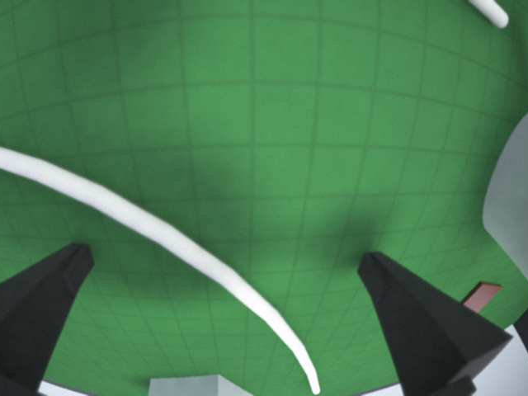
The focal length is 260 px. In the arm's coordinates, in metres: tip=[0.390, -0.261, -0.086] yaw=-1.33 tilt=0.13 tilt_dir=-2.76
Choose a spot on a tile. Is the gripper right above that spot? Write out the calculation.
Tile: pixel (480, 294)
Where the gripper would land: (225, 259)
Offset right in the picture ≈ 0.192 m
Offset up in the picture ≈ -0.052 m
Picture right, in the arm's axes = (cos(yaw), sin(yaw)) = (cos(-1.33), sin(-1.33)) = (0.238, -0.971)
Picture up, in the arm's axes = (-sin(yaw), cos(yaw)) = (0.971, 0.238)
Move = offset right · picture right + offset up · picture up = 0.192 · (0.238, -0.971) + (-0.052) · (0.971, 0.238) = (-0.005, -0.199) m
Target = tip + move = (0.390, -0.261) + (-0.005, -0.199) = (0.385, -0.460) m
Length of the move = √((-0.005)² + (-0.199)²) = 0.199 m
Lined up (within 0.02 m)? 0.199 ≥ 0.02, so no
